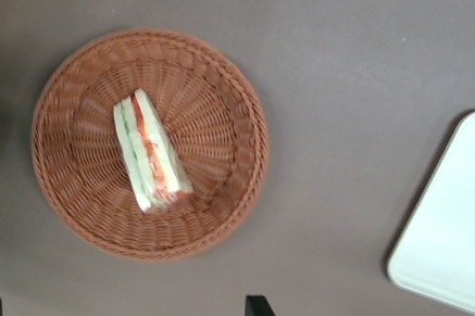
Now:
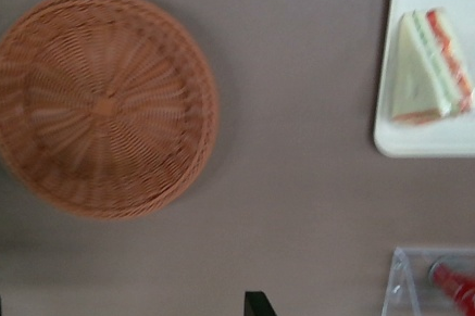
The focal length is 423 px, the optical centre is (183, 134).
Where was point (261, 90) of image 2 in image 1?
[301, 182]
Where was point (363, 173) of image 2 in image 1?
[365, 292]
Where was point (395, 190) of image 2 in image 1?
out of view
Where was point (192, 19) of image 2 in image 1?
[264, 94]
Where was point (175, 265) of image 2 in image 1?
out of view
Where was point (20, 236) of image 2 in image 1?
[10, 235]
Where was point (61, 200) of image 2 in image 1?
[73, 218]
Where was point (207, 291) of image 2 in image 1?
out of view
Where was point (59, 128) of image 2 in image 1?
[97, 147]
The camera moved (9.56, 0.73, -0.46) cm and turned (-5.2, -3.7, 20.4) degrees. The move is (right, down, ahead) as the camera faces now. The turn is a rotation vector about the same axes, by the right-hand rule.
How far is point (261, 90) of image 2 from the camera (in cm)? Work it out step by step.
Same point in image 1: (301, 182)
Lens distortion: small
With the camera's turn undone = (301, 182) rotated by (5.2, 3.7, -20.4) degrees = (333, 95)
Disparity in x = 333 - 261 = 72 px
Pixels from centre = 333 - 183 = 150 px
Depth = (focal length × move right - pixels from centre × move ahead) / disparity = (423 × 9.56 - 150 × (-0.46)) / 72 = (4043.88 - (-69)) / 72 = 4112.88 / 72 = 57.1 cm
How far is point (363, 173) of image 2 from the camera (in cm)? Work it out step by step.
Same point in image 1: (365, 292)
Lens distortion: small
With the camera's turn undone = (365, 292) rotated by (5.2, 3.7, -20.4) degrees = (431, 177)
Disparity in x = 431 - 363 = 68 px
Pixels from centre = 431 - 183 = 248 px
Depth = (focal length × move right - pixels from centre × move ahead) / disparity = (423 × 9.56 - 248 × (-0.46)) / 68 = (4043.88 - (-114.08)) / 68 = 4157.96 / 68 = 61.1 cm
